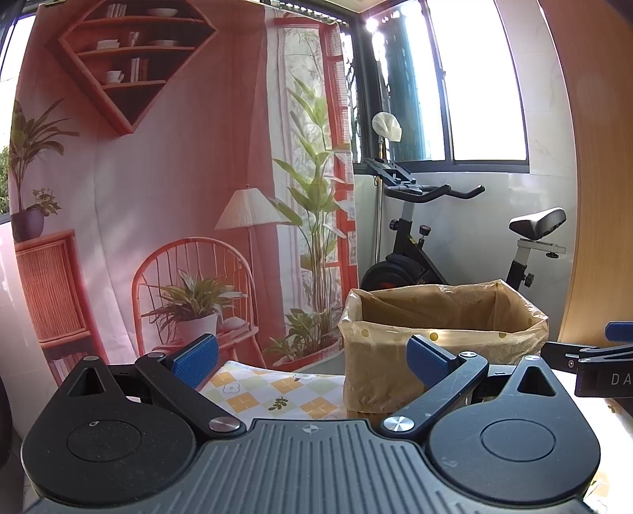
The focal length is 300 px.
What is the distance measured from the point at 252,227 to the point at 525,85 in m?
1.397

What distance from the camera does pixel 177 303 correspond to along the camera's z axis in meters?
0.833

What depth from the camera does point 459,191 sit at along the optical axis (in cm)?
130.9

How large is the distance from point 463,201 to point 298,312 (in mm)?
978

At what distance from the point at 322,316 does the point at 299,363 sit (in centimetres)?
21.8

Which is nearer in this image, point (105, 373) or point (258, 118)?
point (105, 373)

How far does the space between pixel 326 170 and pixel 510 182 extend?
33.84 inches

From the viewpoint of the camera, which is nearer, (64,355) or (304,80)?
(64,355)

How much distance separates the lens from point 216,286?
2.975ft

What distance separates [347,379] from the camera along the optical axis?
15.52 inches

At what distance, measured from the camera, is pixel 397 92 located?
5.521ft

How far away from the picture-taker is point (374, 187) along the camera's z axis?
174.5 cm

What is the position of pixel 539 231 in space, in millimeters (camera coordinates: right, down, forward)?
(775, -122, 788)

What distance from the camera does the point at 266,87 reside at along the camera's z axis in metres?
0.885

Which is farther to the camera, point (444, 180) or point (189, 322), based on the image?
point (444, 180)

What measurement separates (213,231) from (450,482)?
0.906 m

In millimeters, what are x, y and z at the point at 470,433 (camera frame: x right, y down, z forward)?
(36, 38, 53)

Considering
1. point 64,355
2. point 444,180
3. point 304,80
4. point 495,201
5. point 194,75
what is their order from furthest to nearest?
point 444,180 > point 495,201 > point 304,80 > point 194,75 > point 64,355

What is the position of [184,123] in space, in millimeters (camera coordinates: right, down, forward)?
(-375, -425, 748)

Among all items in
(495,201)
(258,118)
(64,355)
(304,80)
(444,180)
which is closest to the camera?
(64,355)

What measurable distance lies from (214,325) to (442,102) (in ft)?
5.423

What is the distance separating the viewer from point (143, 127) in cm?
67.6

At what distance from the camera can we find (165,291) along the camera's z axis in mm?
806
